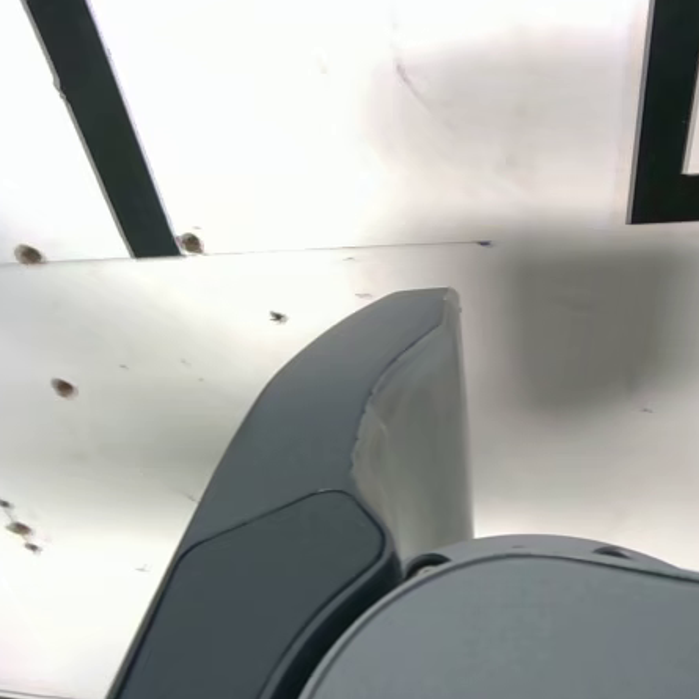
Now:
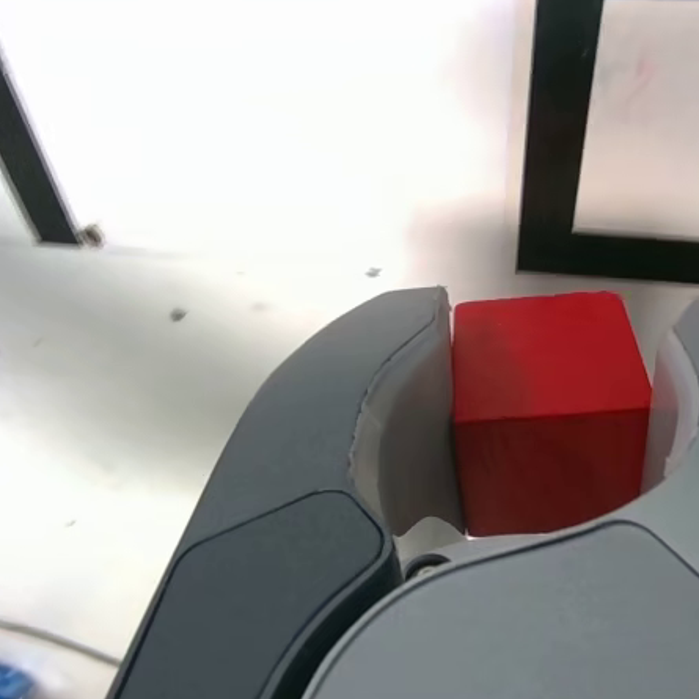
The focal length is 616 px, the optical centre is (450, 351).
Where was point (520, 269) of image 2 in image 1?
[632, 222]
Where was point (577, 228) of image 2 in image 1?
[687, 171]
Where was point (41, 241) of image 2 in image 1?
[135, 256]
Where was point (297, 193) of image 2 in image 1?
[412, 170]
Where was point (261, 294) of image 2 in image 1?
[368, 282]
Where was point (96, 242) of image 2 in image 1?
[199, 249]
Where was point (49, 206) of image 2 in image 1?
[148, 215]
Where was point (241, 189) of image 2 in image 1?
[353, 172]
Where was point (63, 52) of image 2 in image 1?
[176, 50]
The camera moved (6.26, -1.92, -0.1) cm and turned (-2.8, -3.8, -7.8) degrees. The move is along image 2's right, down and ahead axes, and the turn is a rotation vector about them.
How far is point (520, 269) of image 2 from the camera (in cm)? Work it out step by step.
Match in image 1: (632, 222)
Lens distortion: small
Corrected for the turn = (632, 222) rotated by (2.8, 3.8, 7.8) degrees = (698, 217)
Parallax in x = 698 - 520 = 178 px
Pixels from centre = 698 - 450 = 248 px
Depth = (focal length * move right - pixels from centre * move ahead) / parallax = (616 * 6.26 - 248 * (-0.1)) / 178 = (3856.16 - (-24.8)) / 178 = 3880.96 / 178 = 21.8 cm
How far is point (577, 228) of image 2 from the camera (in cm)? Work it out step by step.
Match in image 1: (687, 171)
Lens distortion: small
Corrected for the turn = (687, 171) rotated by (2.8, 3.8, 7.8) degrees = (765, 170)
Parallax in x = 765 - 577 = 188 px
Pixels from centre = 765 - 450 = 315 px
Depth = (focal length * move right - pixels from centre * move ahead) / parallax = (616 * 6.26 - 315 * (-0.1)) / 188 = (3856.16 - (-31.5)) / 188 = 3887.66 / 188 = 20.7 cm
